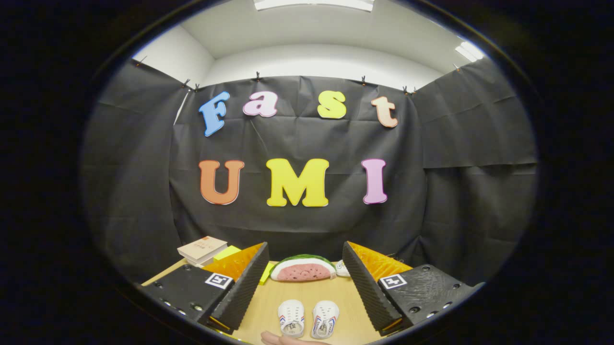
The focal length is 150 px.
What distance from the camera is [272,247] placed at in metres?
0.813

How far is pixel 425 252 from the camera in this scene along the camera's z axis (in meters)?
0.742

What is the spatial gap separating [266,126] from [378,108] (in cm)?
80.2

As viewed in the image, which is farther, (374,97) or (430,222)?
(374,97)

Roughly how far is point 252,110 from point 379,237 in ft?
4.244

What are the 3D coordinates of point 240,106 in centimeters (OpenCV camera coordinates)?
(-50.4, -56.6, 90.2)

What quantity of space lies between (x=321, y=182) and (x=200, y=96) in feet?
4.273

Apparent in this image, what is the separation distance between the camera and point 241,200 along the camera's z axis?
2.755 ft

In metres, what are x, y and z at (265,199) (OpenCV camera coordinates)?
(-0.261, 0.150, 0.854)

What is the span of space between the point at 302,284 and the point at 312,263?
134mm

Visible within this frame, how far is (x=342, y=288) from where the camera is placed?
47.1 cm

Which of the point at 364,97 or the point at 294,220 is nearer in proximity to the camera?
the point at 294,220

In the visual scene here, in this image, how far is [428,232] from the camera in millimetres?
798

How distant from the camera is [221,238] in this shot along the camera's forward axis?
2.590 feet

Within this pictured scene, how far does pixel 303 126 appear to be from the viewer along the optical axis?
3.011 feet

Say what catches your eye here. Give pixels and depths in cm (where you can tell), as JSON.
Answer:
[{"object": "table", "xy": [307, 294]}, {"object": "watermelon-slice toy", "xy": [302, 268], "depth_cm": 54.5}]

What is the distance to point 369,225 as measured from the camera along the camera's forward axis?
0.882 metres
